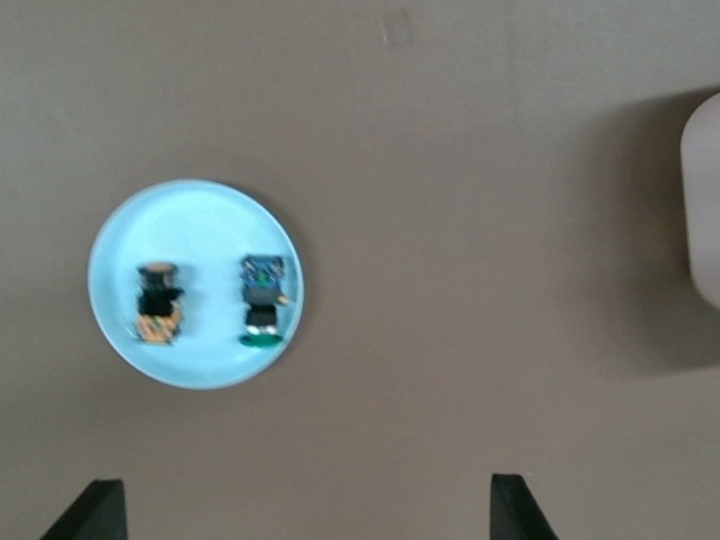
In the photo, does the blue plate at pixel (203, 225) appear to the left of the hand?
Yes.
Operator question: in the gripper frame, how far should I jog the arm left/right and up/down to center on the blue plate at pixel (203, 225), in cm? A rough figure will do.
12 left, 6 up
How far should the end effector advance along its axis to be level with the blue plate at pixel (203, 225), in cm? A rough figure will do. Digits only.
38
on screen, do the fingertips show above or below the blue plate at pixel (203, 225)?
Below.
